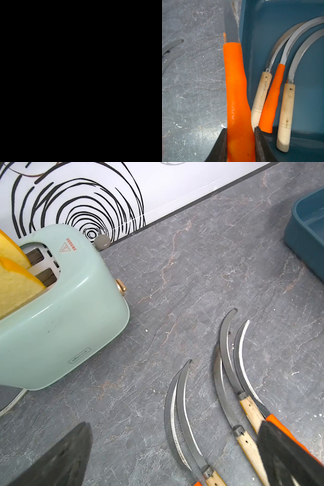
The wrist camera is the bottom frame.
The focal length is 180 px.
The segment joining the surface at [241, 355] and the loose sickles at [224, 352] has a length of 33 millimeters.
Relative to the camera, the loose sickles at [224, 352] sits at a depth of 334 millimeters.
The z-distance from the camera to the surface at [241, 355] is 335 millimeters.
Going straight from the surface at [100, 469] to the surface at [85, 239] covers 326 millimeters.
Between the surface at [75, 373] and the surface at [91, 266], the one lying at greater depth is the surface at [75, 373].
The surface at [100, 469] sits 292 millimeters from the camera.
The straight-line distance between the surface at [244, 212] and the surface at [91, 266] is 442 millimeters.
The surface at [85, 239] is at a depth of 258 millimeters.
